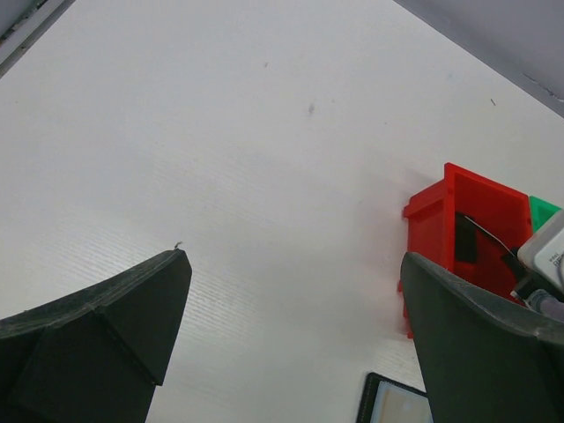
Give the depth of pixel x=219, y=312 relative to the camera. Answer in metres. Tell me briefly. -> Pixel x=219, y=312 appears at a camera distance of 0.344 metres.
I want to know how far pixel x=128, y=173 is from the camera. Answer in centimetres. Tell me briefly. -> The camera is separated from pixel x=128, y=173 by 35.9 centimetres.
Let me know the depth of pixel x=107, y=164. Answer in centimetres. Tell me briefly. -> Pixel x=107, y=164 is at a depth of 35.5 centimetres.
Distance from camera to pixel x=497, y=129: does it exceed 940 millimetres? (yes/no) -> no
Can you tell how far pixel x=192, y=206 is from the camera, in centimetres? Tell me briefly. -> In this image, the depth of pixel x=192, y=206 is roughly 36.8 centimetres.
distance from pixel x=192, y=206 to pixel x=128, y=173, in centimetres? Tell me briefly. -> The Euclidean distance from pixel x=192, y=206 to pixel x=128, y=173 measures 6.5 centimetres.
